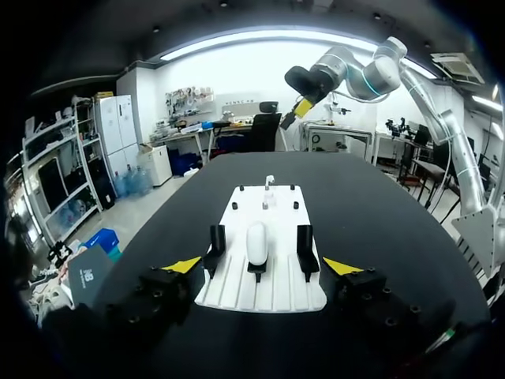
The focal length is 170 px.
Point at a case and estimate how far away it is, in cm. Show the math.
Position in the image: (257, 241)
Edges: (246, 243), (267, 243)
Apparent span = 267 - 246 = 21 px
Real span ≈ 2.3 cm
Distance = focal length × real span / apparent span = 170 × 2.3 / 21 = 18.6 cm
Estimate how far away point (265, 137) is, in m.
2.073
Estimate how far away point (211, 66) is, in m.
2.385
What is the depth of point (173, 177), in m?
2.725
